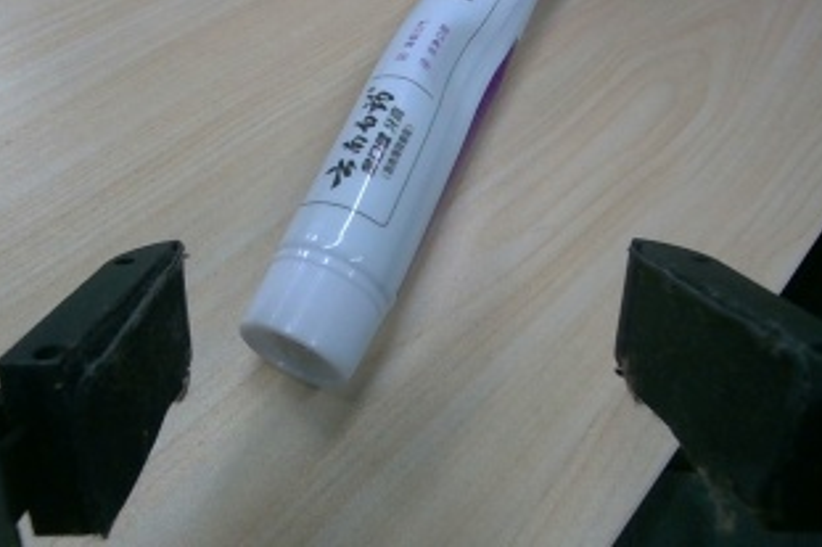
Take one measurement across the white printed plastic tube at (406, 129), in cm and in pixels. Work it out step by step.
Actual span ≈ 2.9 cm
Opposite edges: (357, 105), (456, 154)
Span in pixels = √((456 − 357)² + (154 − 105)²) = 110 px
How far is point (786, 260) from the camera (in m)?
0.16
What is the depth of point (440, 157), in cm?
14.6
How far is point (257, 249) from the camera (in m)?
0.15
